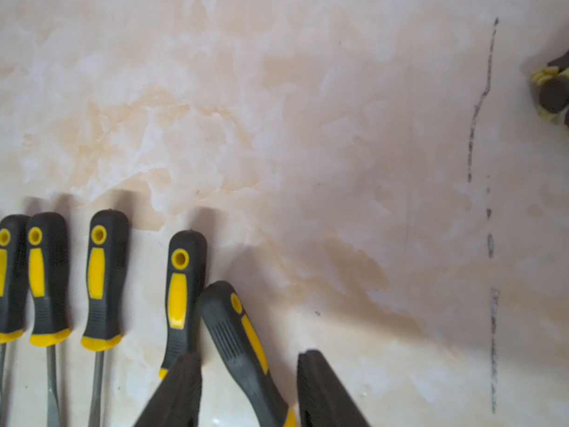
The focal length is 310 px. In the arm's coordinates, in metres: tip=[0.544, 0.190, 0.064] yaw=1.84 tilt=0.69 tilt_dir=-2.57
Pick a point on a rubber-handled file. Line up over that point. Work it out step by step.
Rubber-handled file: at (231, 321)
Spot straight below the gripper: (267, 346)
Error right in the image ≈ -0.013 m
Error up in the image ≈ 0.010 m
Image right, in the arm's axes = (cos(yaw), sin(yaw)) = (cos(1.84), sin(1.84)) = (-0.266, 0.964)
Image up, in the arm's axes = (-sin(yaw), cos(yaw)) = (-0.964, -0.266)
Move = error right × image right + error up × image up = -0.013 × (-0.266, 0.964) + 0.010 × (-0.964, -0.266) = (-0.006, -0.015) m
Target = tip + move = (0.544, 0.190) + (-0.006, -0.015) = (0.538, 0.175) m
Length of the move = √((-0.006)² + (-0.015)²) = 0.016 m
Lined up to begin with (within 0.02 m)? 0.016 < 0.02, so yes
